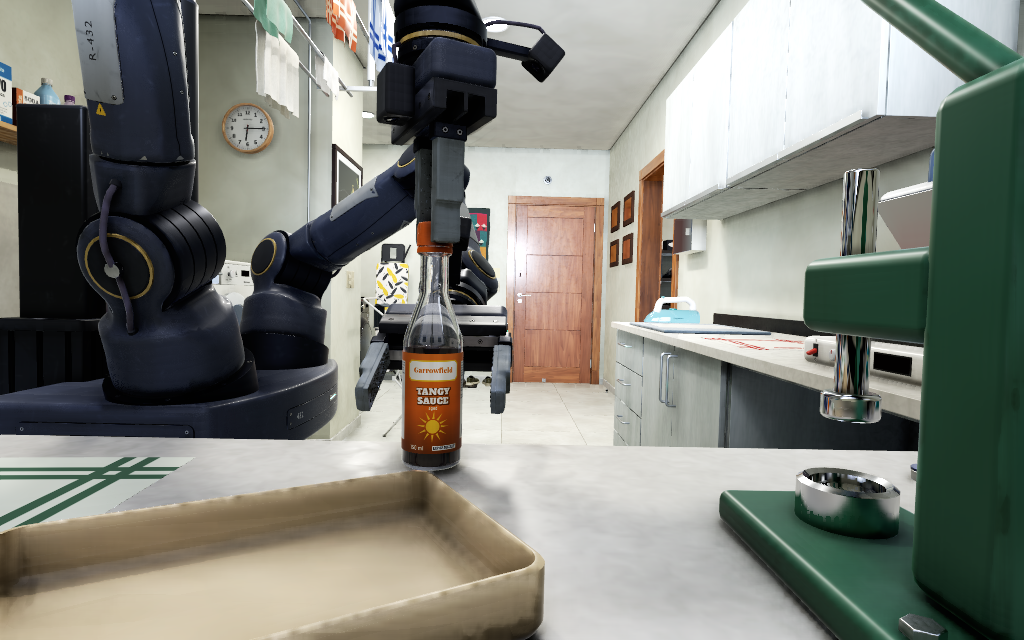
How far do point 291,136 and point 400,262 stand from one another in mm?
3016

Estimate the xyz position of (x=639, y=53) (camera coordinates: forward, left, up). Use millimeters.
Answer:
(3882, -871, 1821)

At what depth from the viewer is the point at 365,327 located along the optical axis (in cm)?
519.1

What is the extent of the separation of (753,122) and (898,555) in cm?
200.3

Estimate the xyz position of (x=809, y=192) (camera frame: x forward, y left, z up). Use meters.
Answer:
(2.201, -1.153, 0.494)

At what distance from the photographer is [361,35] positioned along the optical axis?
3.703m

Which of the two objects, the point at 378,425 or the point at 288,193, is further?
the point at 378,425

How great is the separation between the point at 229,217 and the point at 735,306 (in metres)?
3.019

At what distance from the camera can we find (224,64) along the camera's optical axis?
11.463ft

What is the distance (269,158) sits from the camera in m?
3.523

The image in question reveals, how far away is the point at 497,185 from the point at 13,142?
4564mm

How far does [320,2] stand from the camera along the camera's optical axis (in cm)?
329.0

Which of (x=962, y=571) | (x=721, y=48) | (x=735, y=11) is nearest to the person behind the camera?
(x=962, y=571)

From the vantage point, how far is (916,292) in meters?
0.227

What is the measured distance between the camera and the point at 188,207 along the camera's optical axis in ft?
2.059

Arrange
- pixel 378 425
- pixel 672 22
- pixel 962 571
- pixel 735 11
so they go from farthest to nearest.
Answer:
1. pixel 378 425
2. pixel 672 22
3. pixel 735 11
4. pixel 962 571

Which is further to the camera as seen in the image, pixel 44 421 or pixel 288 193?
pixel 288 193

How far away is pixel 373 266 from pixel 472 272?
6.127 metres

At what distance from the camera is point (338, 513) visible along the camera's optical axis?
0.317m

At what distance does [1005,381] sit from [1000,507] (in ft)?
0.137

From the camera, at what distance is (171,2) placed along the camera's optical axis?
543 millimetres

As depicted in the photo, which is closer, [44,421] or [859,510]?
[859,510]

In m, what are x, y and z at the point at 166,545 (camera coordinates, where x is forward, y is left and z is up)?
(0.276, 0.168, -0.110)
